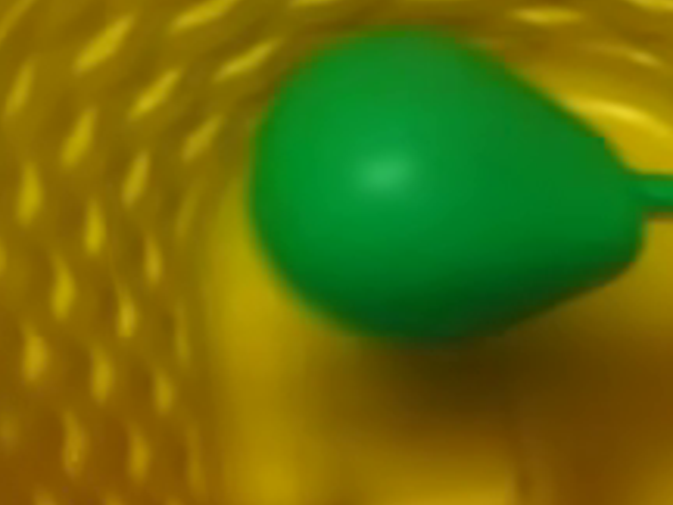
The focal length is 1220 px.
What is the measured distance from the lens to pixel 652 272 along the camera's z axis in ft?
0.873

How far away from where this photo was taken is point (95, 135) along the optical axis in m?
0.232

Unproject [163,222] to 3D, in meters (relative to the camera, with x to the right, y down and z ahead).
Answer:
(-0.037, -0.007, 0.260)

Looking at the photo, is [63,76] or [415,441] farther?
[415,441]

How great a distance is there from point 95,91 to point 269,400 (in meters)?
0.081

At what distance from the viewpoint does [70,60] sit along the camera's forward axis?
221mm

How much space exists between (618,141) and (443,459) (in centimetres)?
8.4

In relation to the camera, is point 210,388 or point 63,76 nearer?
point 63,76

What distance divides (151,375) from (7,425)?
5.5 centimetres

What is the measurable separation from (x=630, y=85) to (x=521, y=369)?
0.071 metres

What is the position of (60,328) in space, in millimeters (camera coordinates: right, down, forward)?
(-51, 13, 219)

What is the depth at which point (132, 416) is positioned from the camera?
0.237m

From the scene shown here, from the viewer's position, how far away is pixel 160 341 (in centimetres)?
25.4

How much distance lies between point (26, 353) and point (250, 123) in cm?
8.7

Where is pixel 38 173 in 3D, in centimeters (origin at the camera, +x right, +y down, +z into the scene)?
(-5.5, -1.5, 21.8)

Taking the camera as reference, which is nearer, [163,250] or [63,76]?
[63,76]

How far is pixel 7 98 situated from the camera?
20.9cm

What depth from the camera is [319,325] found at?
0.272 m

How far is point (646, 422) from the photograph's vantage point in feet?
0.841

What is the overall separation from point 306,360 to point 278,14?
7.6cm

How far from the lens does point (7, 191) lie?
0.210 metres
